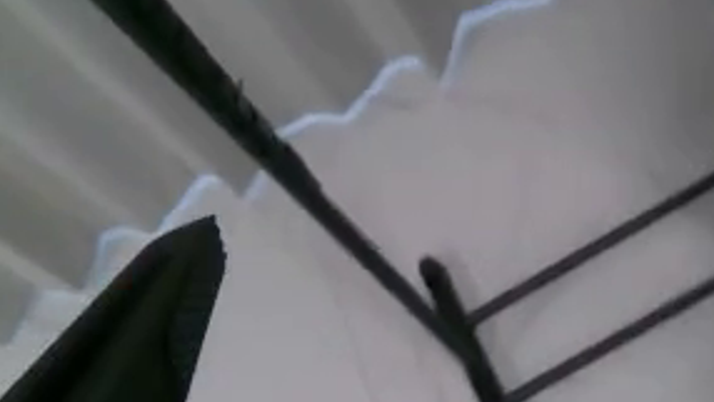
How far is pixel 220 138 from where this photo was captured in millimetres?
1467

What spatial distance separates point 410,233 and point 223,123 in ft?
2.11

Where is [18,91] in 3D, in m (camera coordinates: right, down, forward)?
(-0.511, -0.164, 1.335)

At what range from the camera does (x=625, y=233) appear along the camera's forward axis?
111.2cm

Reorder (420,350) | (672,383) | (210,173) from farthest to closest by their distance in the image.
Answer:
(210,173), (420,350), (672,383)

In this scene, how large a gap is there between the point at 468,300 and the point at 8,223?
814mm

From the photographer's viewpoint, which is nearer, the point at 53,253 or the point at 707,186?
the point at 707,186

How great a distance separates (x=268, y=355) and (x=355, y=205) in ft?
0.94

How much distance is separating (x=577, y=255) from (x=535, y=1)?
530mm

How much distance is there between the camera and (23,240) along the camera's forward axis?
1.49m

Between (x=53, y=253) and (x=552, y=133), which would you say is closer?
(x=552, y=133)

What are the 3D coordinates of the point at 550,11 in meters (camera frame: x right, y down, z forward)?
(0.343, -0.331, 1.413)

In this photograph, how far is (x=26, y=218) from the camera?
148.4cm

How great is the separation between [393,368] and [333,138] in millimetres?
485

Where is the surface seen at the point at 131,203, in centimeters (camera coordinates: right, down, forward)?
(-39.8, 1.0, 152.6)

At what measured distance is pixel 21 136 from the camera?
1.39 metres

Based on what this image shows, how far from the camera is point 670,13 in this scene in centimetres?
129.0

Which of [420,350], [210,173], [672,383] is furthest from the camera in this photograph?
[210,173]

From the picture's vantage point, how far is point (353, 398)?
1.18 m

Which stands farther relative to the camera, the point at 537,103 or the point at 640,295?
the point at 537,103

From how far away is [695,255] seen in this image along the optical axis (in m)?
1.05

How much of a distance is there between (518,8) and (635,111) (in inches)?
13.17

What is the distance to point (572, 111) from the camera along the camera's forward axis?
1.28 meters
